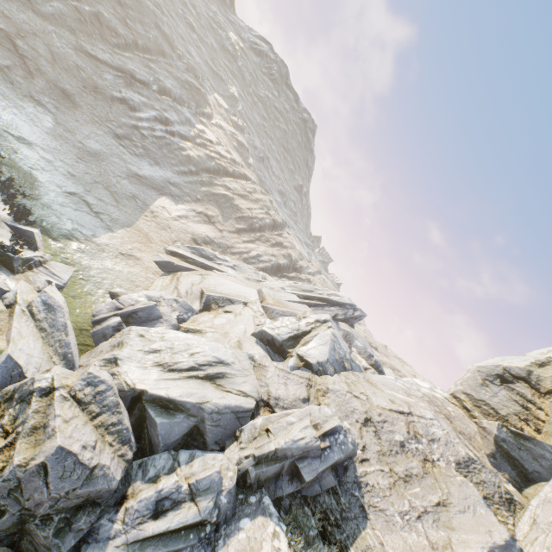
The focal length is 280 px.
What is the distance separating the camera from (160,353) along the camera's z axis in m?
10.8

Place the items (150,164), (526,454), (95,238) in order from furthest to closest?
(150,164) → (95,238) → (526,454)

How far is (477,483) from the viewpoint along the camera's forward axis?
10.5 meters

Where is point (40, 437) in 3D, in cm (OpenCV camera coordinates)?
(-522, 358, 611)

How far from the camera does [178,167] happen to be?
101 feet

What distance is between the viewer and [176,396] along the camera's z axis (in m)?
9.09

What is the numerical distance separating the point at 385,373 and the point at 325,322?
5.36 meters

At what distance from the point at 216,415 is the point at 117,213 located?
17.1 m

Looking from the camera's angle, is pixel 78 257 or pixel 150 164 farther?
pixel 150 164

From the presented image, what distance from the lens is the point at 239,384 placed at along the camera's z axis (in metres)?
11.7

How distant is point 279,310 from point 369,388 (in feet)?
25.7

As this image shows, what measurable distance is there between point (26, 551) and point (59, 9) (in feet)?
122

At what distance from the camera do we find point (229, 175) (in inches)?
1607

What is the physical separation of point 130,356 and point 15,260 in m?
6.06

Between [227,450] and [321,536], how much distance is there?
3.63 m

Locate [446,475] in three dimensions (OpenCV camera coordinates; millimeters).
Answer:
(6384, 7483, 10344)

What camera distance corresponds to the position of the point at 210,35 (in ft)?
205

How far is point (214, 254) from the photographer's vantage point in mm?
26031

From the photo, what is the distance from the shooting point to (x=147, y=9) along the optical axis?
124 feet

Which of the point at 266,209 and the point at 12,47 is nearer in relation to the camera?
the point at 12,47

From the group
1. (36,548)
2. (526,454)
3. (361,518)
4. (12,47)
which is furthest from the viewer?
(12,47)

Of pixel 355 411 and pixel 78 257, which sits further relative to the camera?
pixel 78 257

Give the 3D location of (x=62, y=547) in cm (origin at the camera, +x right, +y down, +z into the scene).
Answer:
(-463, 589, 599)
